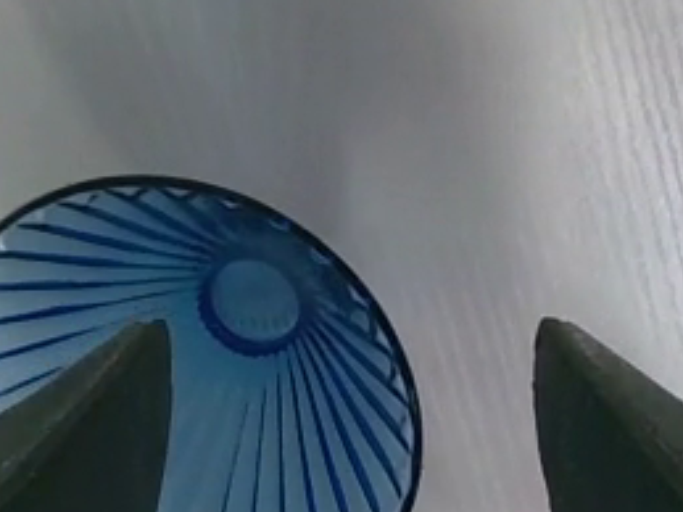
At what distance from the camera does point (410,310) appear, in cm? 25.7 centimetres
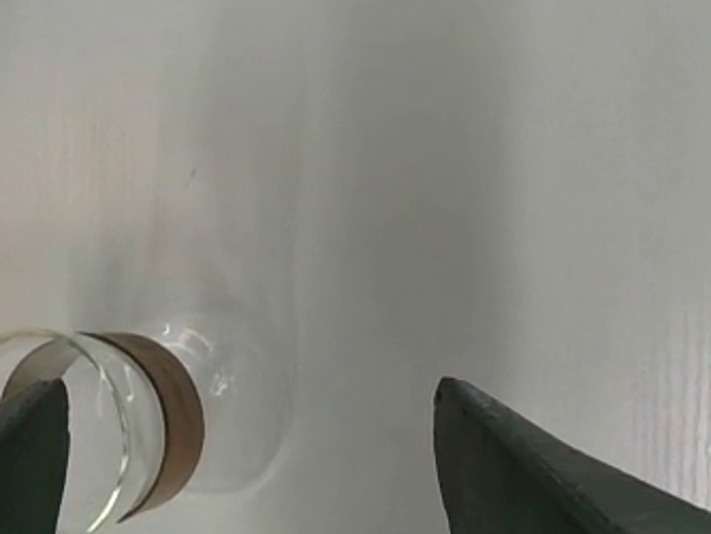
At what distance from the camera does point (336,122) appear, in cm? 37.9 centimetres
